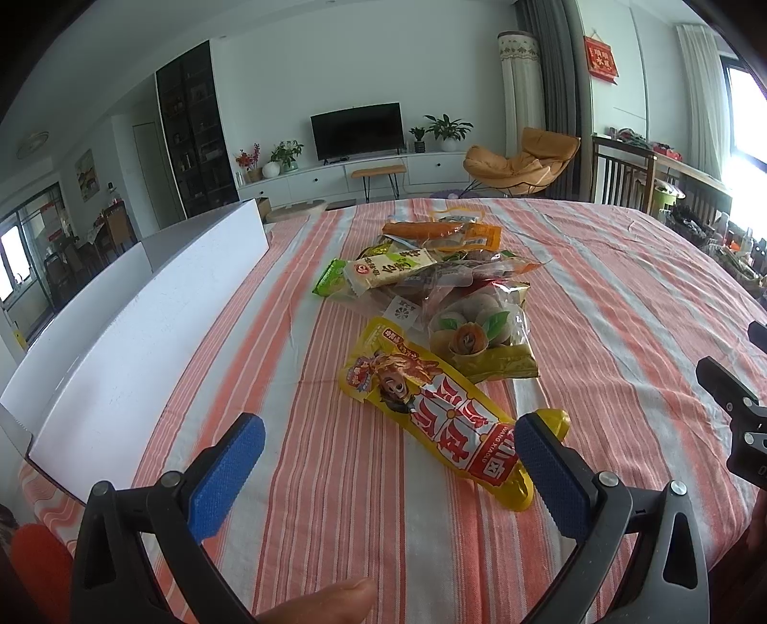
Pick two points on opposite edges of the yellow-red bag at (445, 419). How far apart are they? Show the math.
Physical size ≈ 5.0 cm
Edges: (426, 446), (471, 383)
Size in the image = √((471 − 426)² + (446 − 383)²) = 77 px
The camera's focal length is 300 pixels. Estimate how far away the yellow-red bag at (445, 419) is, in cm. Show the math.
Depth = focal length × physical size / size in the image = 300 × 5.0 / 77 = 19.5 cm
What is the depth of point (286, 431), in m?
0.20
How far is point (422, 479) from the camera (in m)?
0.17
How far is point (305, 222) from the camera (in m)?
0.61
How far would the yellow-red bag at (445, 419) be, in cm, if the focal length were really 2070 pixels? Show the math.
Depth = focal length × physical size / size in the image = 2070 × 5.0 / 77 = 134.4 cm
